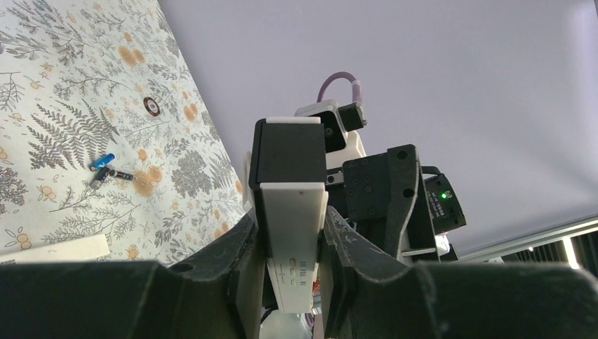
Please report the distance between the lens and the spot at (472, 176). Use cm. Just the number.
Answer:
80.6
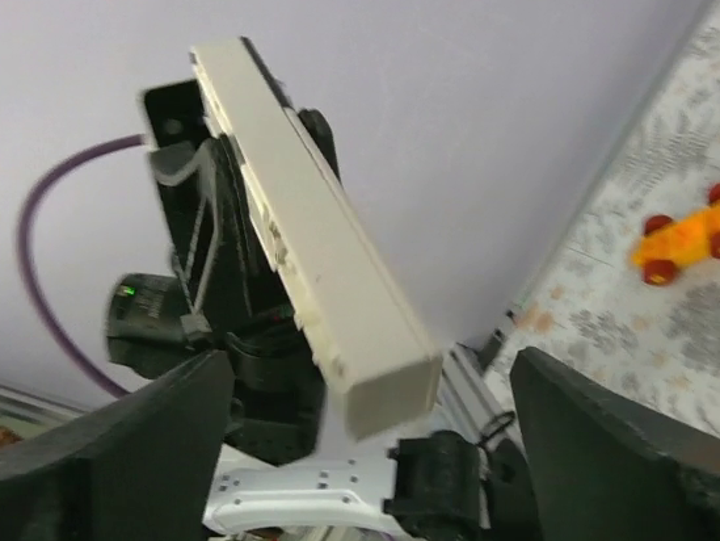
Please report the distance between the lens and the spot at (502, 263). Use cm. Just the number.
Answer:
76.8
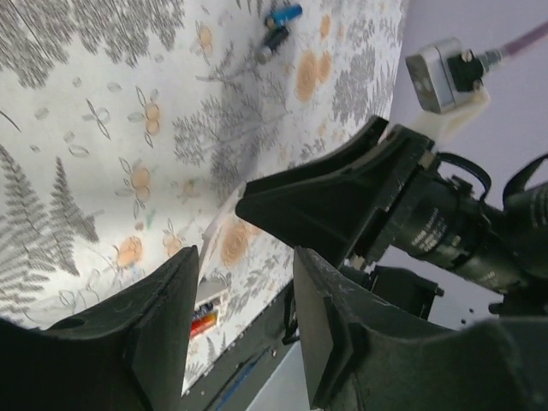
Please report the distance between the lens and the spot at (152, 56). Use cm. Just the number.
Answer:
19.0
